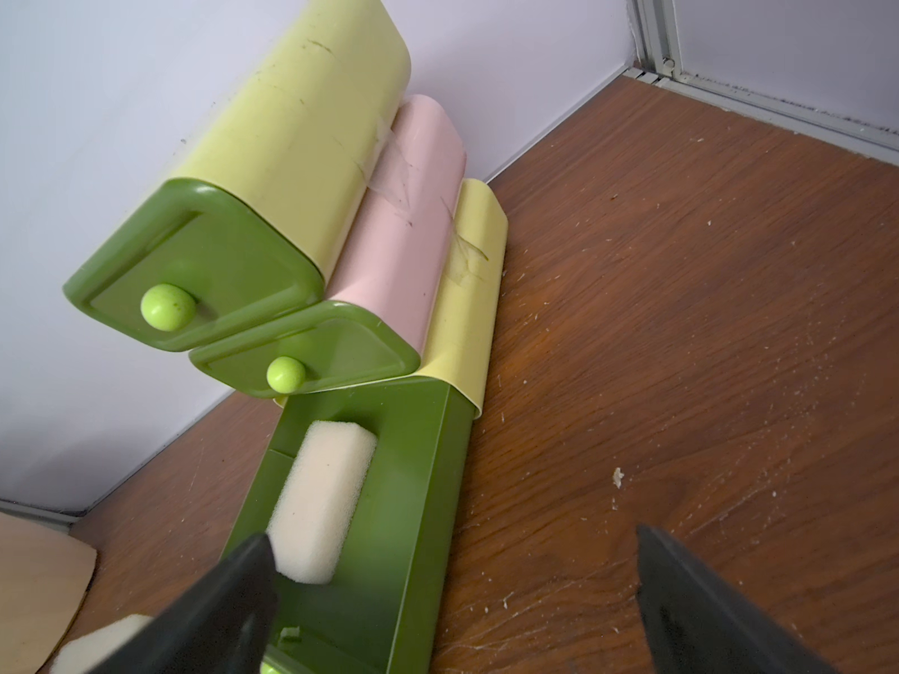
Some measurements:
**Left/right offset of the bottom green drawer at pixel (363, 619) with respect to the end effector? In cm, please. Just the number. Count right as positive.**
-5.4

**For alignment with the pale cream sponge at pixel (318, 499), what lateral step should the arm take? In cm, please. Just the number. Positive means right.**
-10.1

**Along the approach direction, how far is the pale cream sponge at pixel (318, 499) past the fingertips? In cm, please. Just the number.**
16.0

**Depth to the bottom green drawer, please. In cm, please. Just the number.**
26.3

